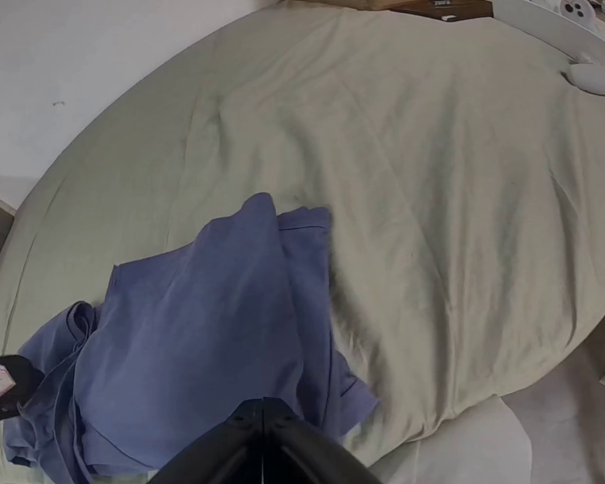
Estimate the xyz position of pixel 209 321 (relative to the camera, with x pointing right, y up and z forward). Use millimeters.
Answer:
(-58, -50, 167)

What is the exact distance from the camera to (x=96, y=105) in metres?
0.834

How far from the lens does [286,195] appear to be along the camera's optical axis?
238mm

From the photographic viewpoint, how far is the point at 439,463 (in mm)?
114

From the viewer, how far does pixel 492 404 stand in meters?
0.124

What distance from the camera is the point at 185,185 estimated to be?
11.81 inches

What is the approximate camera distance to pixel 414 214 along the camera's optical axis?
0.629ft

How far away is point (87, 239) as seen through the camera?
33.7cm

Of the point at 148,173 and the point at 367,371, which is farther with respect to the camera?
the point at 148,173

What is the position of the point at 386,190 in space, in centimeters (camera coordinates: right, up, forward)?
(6.4, 4.0, 20.9)

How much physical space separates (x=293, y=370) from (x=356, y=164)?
0.557 feet

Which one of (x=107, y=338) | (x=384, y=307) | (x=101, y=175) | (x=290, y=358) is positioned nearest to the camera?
(x=290, y=358)

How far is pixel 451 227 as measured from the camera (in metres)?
0.177

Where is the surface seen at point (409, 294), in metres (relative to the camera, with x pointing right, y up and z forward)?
(0.066, -0.030, 0.163)

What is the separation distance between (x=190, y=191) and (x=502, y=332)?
302 mm

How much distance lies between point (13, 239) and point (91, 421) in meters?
0.951

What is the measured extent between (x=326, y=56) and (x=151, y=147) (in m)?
0.303

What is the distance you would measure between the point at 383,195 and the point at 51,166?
1281 millimetres

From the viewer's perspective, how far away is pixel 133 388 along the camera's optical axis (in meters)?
0.162

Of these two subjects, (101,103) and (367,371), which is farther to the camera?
(101,103)

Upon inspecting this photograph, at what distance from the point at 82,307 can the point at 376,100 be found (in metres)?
0.367

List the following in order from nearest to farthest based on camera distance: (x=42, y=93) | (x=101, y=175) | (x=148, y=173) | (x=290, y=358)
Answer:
(x=290, y=358), (x=148, y=173), (x=101, y=175), (x=42, y=93)
